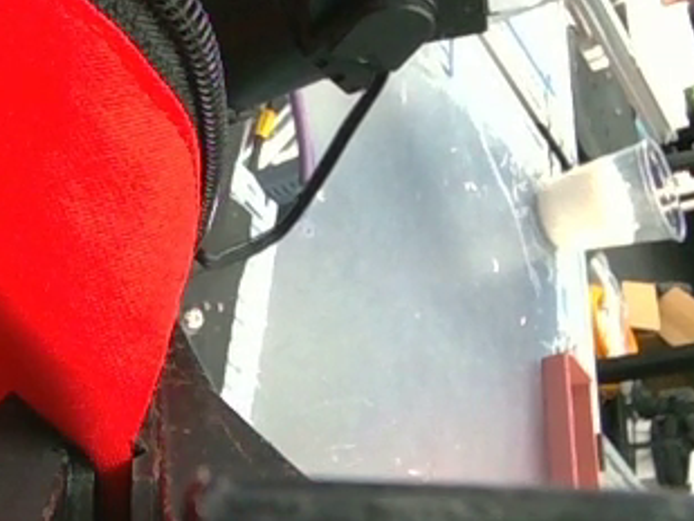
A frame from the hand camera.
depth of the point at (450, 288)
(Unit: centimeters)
approx. 66.3 centimeters

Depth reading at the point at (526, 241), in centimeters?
approx. 83.2 centimeters

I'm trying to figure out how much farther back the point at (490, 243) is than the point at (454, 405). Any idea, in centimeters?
approx. 13.4 centimeters

